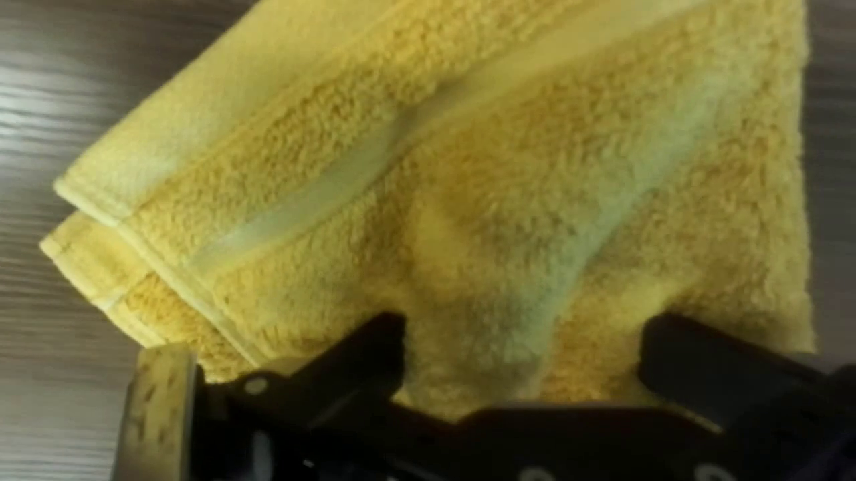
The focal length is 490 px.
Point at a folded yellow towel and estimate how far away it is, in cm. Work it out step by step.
Position in the image: (482, 187)
Edges: (77, 209), (804, 209)
Size in the image = 804 − 77 = 727 px
Actual size ≈ 17.6 cm
Distance from the camera = focal length × actual size ÷ size in the image = 490 × 17.6 ÷ 727 = 11.9 cm
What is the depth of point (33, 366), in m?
0.15
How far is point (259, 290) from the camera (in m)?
0.13
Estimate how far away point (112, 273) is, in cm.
13.2
